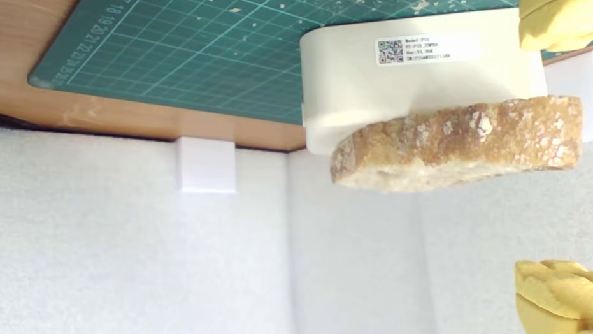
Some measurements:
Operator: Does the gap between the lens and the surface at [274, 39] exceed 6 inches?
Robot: yes
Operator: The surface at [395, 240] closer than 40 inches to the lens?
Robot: yes
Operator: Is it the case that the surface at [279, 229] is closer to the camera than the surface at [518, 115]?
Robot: no
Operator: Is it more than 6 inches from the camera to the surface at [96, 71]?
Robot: yes
